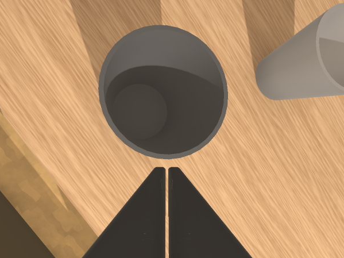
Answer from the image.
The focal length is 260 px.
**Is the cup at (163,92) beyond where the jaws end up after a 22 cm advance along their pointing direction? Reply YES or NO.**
NO

